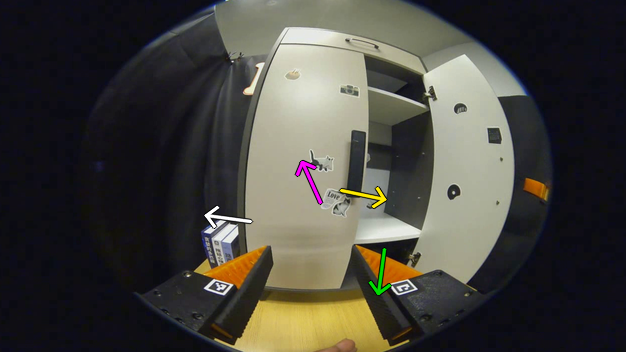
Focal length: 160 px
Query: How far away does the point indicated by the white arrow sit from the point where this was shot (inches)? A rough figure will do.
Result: 26in
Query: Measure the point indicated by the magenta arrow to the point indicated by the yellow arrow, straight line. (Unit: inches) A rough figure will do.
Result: 19in
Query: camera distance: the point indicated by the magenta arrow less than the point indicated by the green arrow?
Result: Nope
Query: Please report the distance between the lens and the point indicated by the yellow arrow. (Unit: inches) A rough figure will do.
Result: 25in
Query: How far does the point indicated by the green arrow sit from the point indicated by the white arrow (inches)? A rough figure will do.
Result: 33in
